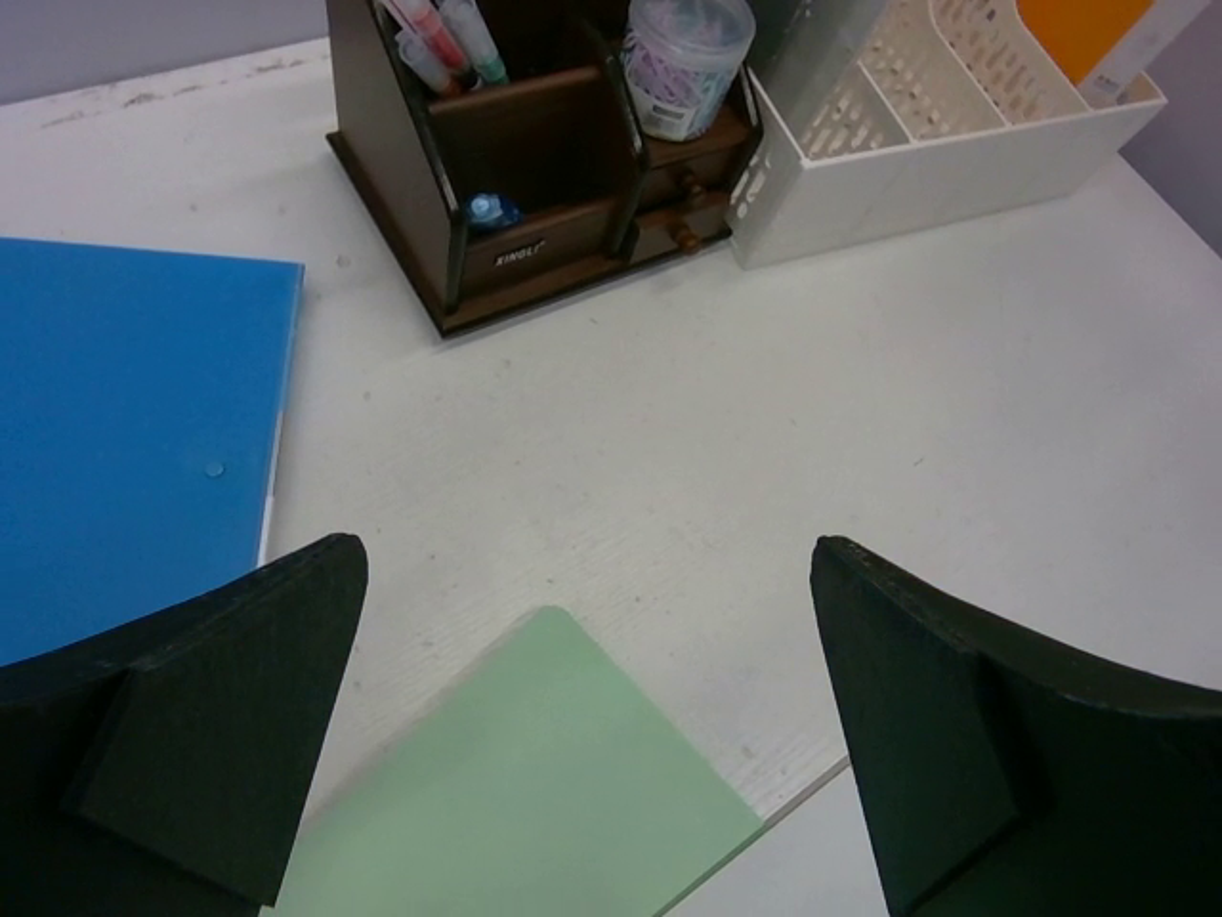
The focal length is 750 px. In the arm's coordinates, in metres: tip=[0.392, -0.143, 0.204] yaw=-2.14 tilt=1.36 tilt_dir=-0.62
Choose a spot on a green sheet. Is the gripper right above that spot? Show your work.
Green sheet: at (545, 797)
Where the gripper would land: (494, 709)
Error right in the image ~ 0.025 m
Error up in the image ~ -0.035 m
Image right, in the arm's axes = (cos(yaw), sin(yaw)) = (cos(-2.14), sin(-2.14)) = (-0.539, -0.842)
Image up, in the arm's axes = (-sin(yaw), cos(yaw)) = (0.842, -0.539)
Move = error right * image right + error up * image up = 0.025 * (-0.539, -0.842) + (-0.035) * (0.842, -0.539) = (-0.043, -0.002) m
Goal = tip + move = (0.392, -0.143) + (-0.043, -0.002) = (0.349, -0.145) m
Distance to move = sqrt((-0.043)**2 + (-0.002)**2) = 0.043 m
Lined up (within 0.02 m)? 0.043 >= 0.02, so no
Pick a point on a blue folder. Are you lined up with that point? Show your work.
Blue folder: at (142, 358)
Where the gripper would land: (494, 709)
Error right in the image ~ -0.174 m
Error up in the image ~ 0.146 m
Image right, in the arm's axes = (cos(yaw), sin(yaw)) = (cos(-2.14), sin(-2.14)) = (-0.539, -0.842)
Image up, in the arm's axes = (-sin(yaw), cos(yaw)) = (0.842, -0.539)
Move = error right * image right + error up * image up = -0.174 * (-0.539, -0.842) + 0.146 * (0.842, -0.539) = (0.217, 0.068) m
Goal = tip + move = (0.392, -0.143) + (0.217, 0.068) = (0.609, -0.075) m
Distance to move = sqrt(0.217**2 + 0.068**2) = 0.227 m
Lined up (within 0.02 m)? 0.227 >= 0.02, so no
